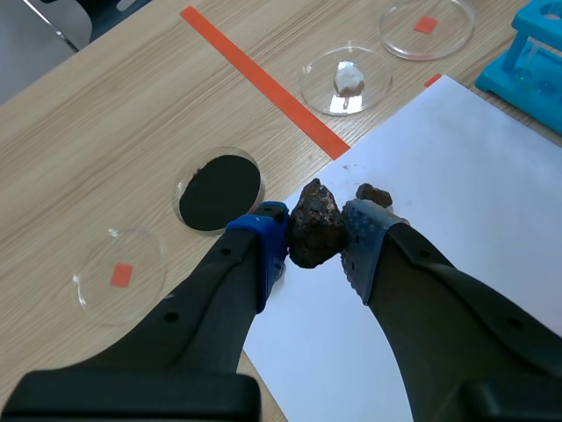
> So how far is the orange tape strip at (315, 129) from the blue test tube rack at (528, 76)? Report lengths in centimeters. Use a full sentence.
The distance from the orange tape strip at (315, 129) to the blue test tube rack at (528, 76) is 18.5 centimeters.
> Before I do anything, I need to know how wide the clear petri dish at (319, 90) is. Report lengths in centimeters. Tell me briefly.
The clear petri dish at (319, 90) measures 9.2 centimeters across.
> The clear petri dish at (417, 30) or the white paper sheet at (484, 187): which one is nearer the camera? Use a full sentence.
Of the clear petri dish at (417, 30) and the white paper sheet at (484, 187), nearest the camera position is the white paper sheet.
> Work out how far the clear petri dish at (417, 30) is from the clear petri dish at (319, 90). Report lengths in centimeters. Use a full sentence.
The segment joining the clear petri dish at (417, 30) and the clear petri dish at (319, 90) has a length of 12.2 centimeters.
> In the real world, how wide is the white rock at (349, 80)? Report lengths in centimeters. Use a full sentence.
The real width of the white rock at (349, 80) is roughly 2.8 centimeters.
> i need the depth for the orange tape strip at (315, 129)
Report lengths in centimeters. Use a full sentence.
The distance between the camera and the orange tape strip at (315, 129) comes out to 33.3 centimeters.
